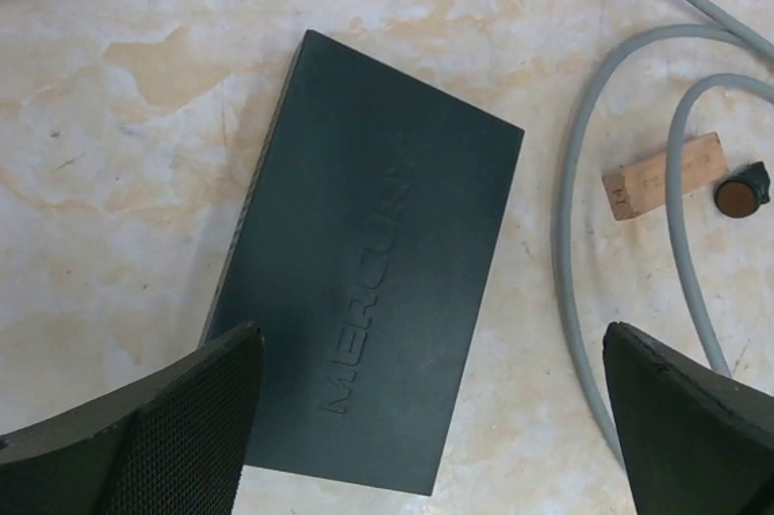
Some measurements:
**Question:** Do you agree or disagree: the gripper isn't to the left of the wooden block at pixel (661, 176) in the wrist camera image.
**Answer:** Disagree

**Question:** If you stood in front of the camera facing into its lens, which hand would be on the side of the wooden block at pixel (661, 176): left or right?
**Answer:** Left

**Question:** If the black knob at pixel (740, 192) and the black switch at pixel (372, 262) were swept leftward together in the camera's view, which of the black knob at pixel (740, 192) or the black switch at pixel (372, 262) would be at the back, liable to be bumped from behind?
**Answer:** The black knob

**Question:** Using top-left origin pixel coordinates, which of the black switch at pixel (372, 262) or the wooden block at pixel (661, 176) has the minimum vertical coordinate?
**Answer:** The wooden block

**Question:** From the camera, which is not to the right of the other, the black switch at pixel (372, 262) or the black knob at pixel (740, 192)?
**Answer:** The black switch

